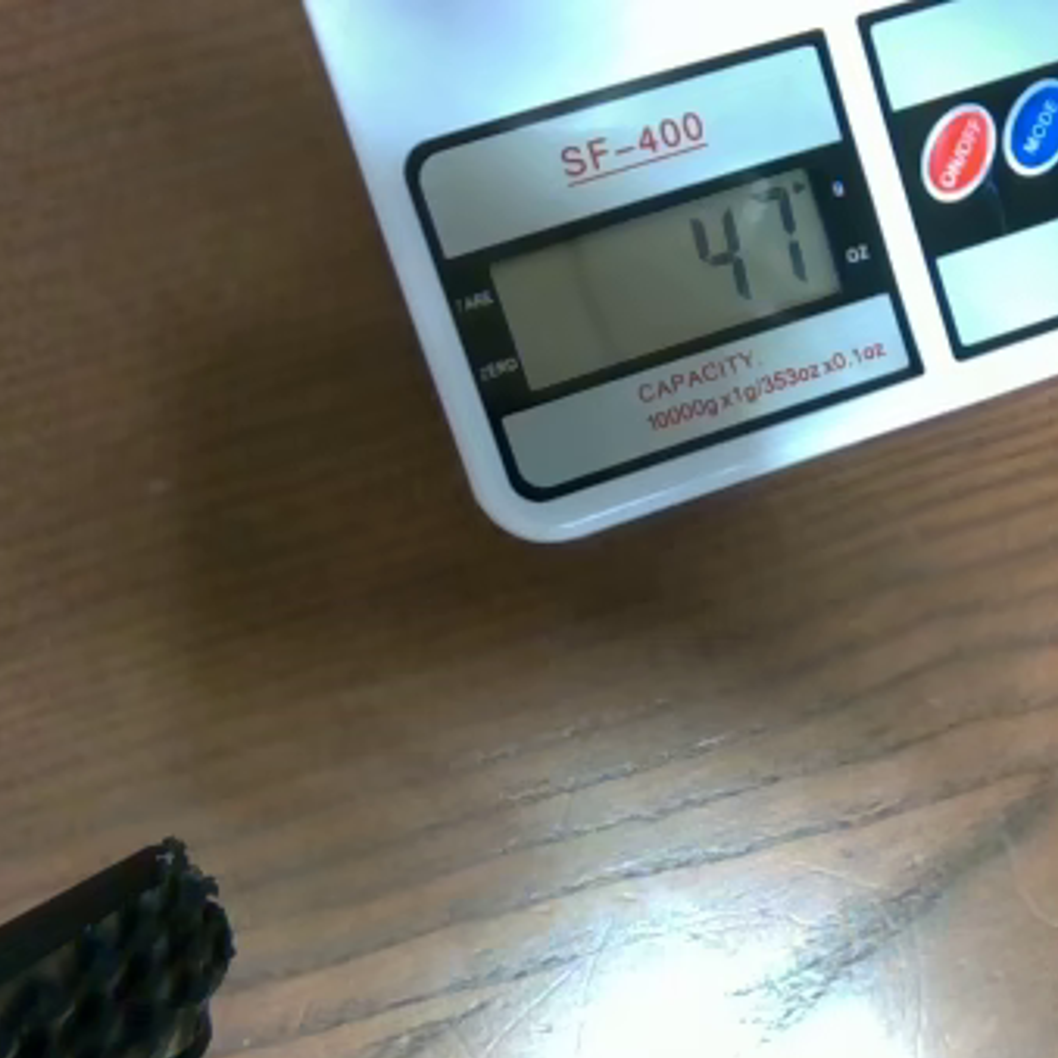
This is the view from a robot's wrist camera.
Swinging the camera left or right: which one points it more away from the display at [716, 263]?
left

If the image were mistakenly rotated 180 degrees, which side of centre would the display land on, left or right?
left

